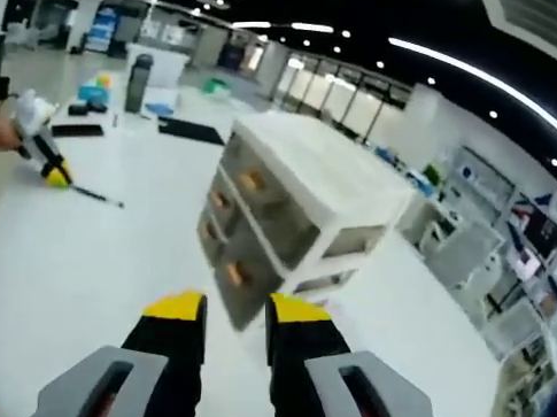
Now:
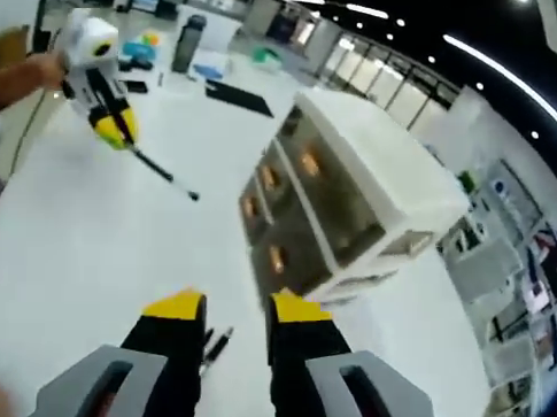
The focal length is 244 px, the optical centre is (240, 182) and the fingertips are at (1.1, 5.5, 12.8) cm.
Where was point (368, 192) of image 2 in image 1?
[299, 198]
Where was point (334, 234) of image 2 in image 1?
[278, 243]
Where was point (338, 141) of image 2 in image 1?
[268, 157]
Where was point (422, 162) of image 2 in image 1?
[357, 163]
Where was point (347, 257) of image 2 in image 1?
[293, 262]
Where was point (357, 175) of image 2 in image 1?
[288, 184]
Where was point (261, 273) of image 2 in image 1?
[224, 289]
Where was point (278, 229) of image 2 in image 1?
[232, 246]
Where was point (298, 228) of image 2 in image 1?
[248, 242]
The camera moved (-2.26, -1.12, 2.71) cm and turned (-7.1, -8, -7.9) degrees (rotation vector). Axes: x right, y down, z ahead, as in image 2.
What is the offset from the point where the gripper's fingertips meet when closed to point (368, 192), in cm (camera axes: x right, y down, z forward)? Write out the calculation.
Match in image 1: (299, 198)
Lens distortion: too large to triangulate
Depth ≈ 18.6 cm
Right of the camera ≈ 10.8 cm
Down from the camera ≈ 0.8 cm
Offset = (right, down, depth) - fingertips = (10.8, 0.8, 18.6) - (1.1, 5.5, 12.8) = (9.7, -4.7, 5.8) cm
Would closing now pinch that exact spot? no
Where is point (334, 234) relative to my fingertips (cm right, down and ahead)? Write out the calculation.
Match in image 1: (278, 243)
Lens distortion: too large to triangulate
Depth ≈ 21.5 cm
Right of the camera ≈ 9.0 cm
Down from the camera ≈ 5.0 cm
Offset = (right, down, depth) - fingertips = (9.0, 5.0, 21.5) - (1.1, 5.5, 12.8) = (7.9, -0.5, 8.7) cm
Would closing now pinch that exact spot? no
